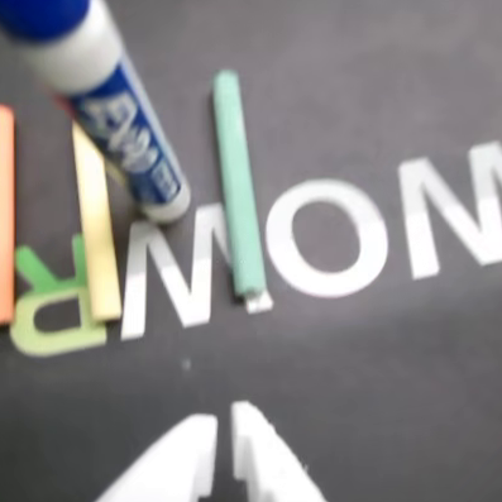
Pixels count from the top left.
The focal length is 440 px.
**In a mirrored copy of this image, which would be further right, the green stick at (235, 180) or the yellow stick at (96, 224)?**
the yellow stick

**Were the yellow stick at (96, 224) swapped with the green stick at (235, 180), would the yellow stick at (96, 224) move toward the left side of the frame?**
no

